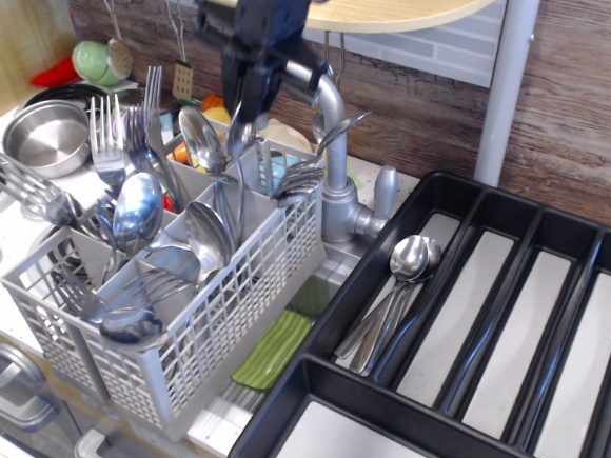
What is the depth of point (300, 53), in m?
0.413
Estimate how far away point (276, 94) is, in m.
0.453
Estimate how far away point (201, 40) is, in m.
0.441
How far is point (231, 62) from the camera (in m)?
0.426
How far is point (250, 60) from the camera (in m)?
0.429
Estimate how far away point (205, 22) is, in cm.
43.5
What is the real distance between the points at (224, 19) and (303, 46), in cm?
5.4
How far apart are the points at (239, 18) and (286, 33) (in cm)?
3.1
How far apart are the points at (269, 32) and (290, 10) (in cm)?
2.0
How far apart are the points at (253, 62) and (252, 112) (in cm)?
3.3
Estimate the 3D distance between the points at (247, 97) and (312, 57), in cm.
5.5
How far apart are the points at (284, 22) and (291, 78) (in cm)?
3.5
